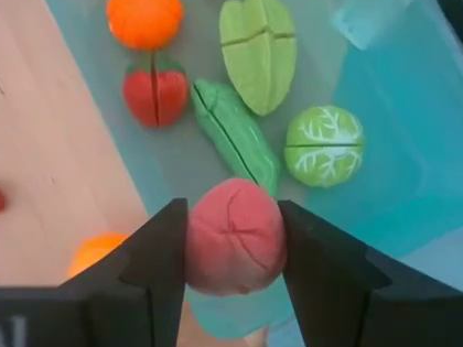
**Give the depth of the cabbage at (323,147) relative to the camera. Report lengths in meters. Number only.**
0.215

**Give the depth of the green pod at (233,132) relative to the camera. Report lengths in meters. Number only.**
0.231

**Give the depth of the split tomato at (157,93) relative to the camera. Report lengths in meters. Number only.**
0.224

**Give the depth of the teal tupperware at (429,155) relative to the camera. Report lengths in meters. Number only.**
0.250

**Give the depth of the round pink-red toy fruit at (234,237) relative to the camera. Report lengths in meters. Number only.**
0.090

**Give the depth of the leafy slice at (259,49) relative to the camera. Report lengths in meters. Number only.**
0.223

